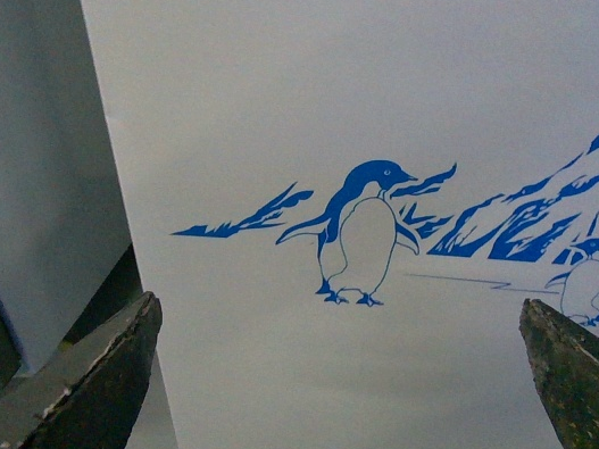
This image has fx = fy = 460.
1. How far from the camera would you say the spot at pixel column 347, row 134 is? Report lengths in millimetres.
261 millimetres.
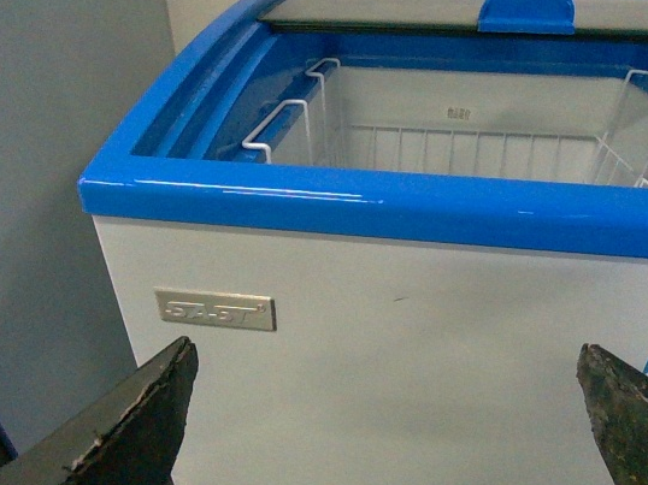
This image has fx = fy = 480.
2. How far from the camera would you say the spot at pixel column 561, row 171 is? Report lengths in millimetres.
735 millimetres.
